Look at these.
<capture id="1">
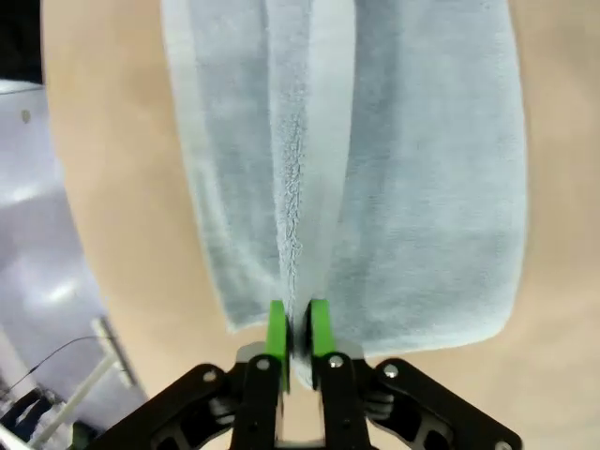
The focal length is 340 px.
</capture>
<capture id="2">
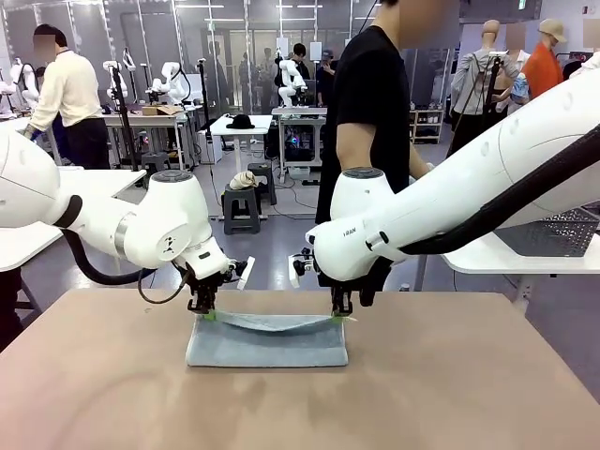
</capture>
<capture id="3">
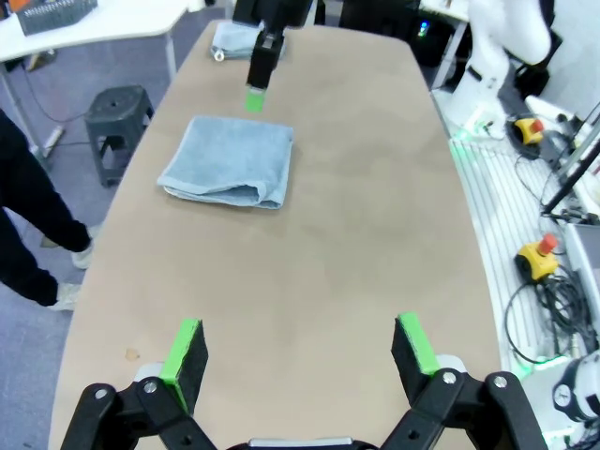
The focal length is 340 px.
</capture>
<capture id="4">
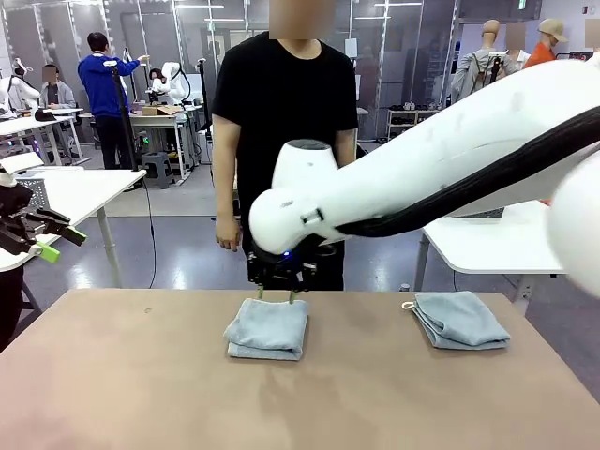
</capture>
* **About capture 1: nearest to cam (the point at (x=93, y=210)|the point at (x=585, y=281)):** The point at (x=585, y=281).
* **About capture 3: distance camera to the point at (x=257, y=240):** 47.3 centimeters.
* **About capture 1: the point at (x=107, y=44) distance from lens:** 16.7 centimeters.
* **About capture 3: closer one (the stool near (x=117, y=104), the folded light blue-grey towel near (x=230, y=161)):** The folded light blue-grey towel.
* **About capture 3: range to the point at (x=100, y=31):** 83.3 centimeters.
